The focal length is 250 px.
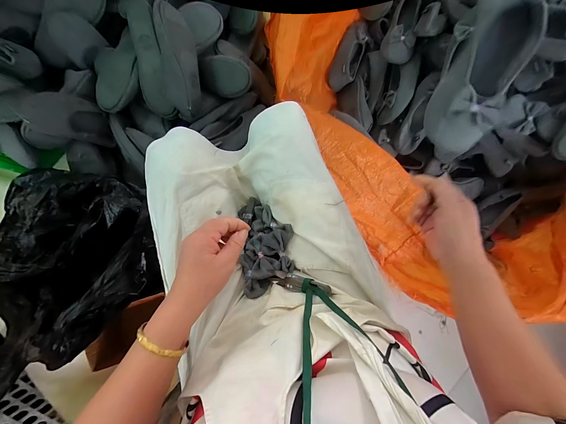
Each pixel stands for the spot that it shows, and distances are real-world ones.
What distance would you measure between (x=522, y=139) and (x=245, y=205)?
2.556ft

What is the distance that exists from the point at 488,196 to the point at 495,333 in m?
0.68

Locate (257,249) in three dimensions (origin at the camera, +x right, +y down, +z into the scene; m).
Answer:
(-0.043, 0.064, 0.427)

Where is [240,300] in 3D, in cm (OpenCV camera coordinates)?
(-6.7, 13.9, 39.5)

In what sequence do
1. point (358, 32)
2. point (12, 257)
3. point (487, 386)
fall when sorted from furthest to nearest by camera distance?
1. point (358, 32)
2. point (12, 257)
3. point (487, 386)

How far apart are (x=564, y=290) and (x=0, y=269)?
1229mm

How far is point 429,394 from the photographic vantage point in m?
0.21

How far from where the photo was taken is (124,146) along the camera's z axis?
0.66 meters

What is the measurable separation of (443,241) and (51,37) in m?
0.93

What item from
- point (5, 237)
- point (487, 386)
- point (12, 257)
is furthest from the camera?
point (5, 237)

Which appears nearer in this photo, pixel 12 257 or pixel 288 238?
pixel 288 238

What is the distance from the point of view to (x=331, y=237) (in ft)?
1.31

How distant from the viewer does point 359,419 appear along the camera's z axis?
0.19m

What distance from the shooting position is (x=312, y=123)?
2.125ft

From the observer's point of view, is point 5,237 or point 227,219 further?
point 5,237

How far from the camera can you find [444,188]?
1.156ft

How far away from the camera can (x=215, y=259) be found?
298 mm

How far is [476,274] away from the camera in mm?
318

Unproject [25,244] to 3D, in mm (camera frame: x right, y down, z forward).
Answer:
(-647, 82, 634)

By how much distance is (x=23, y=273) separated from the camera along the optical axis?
1.799ft

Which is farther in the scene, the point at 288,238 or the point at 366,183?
the point at 366,183

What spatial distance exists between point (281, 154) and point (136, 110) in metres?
0.51

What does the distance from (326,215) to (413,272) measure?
486 mm
